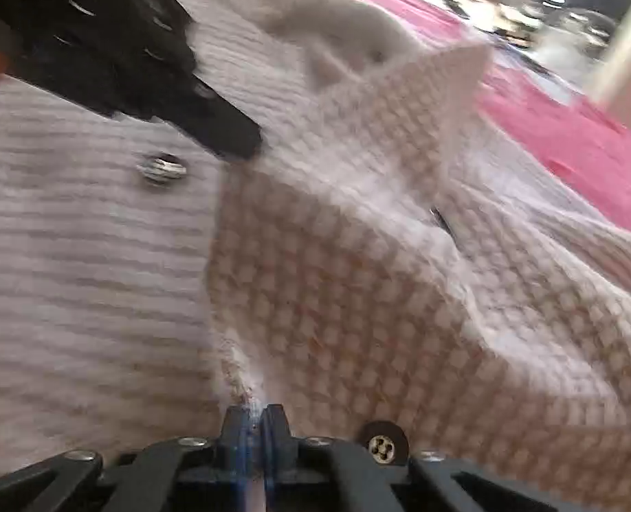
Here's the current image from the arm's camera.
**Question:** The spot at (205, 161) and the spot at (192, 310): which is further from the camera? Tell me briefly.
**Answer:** It would be the spot at (205, 161).

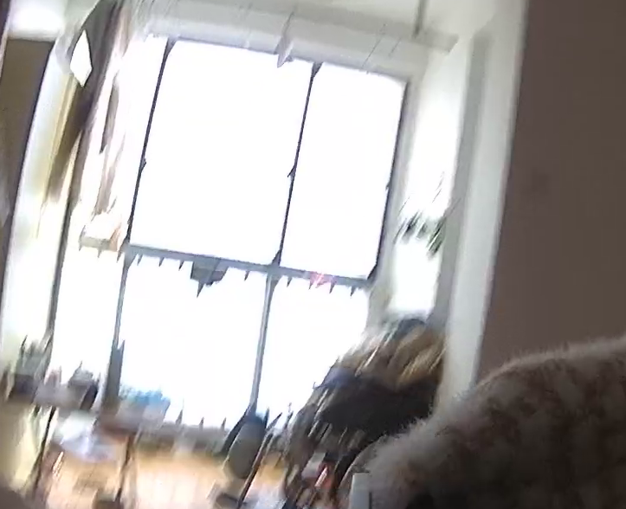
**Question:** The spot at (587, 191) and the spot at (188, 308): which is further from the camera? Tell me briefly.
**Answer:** It would be the spot at (188, 308).

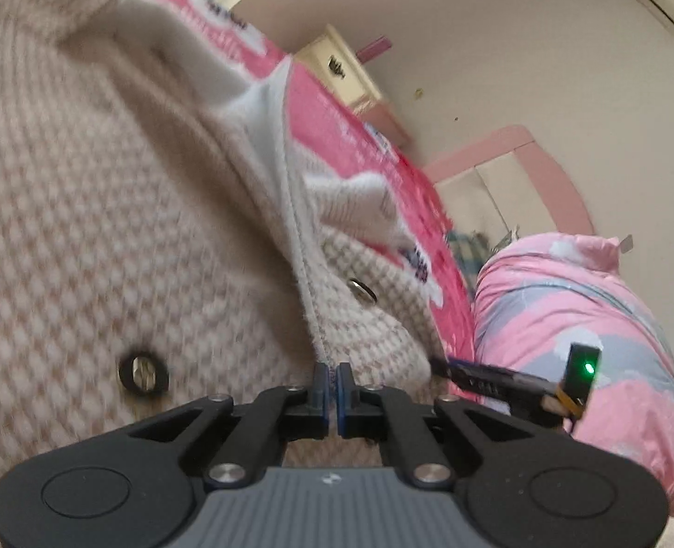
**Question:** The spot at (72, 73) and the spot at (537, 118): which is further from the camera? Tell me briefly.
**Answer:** It would be the spot at (537, 118).

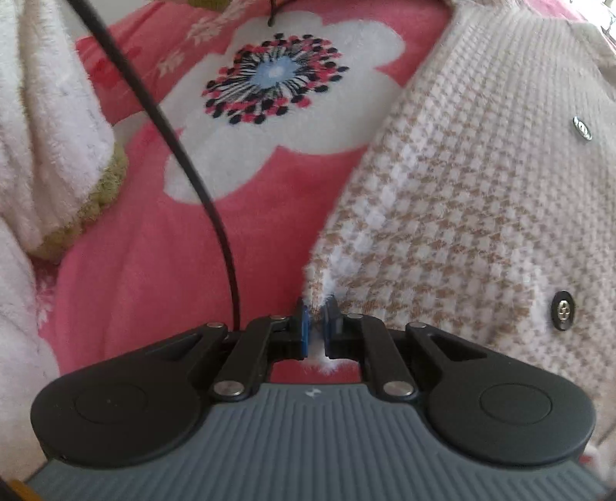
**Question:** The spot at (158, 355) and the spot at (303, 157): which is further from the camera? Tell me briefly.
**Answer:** It would be the spot at (303, 157).

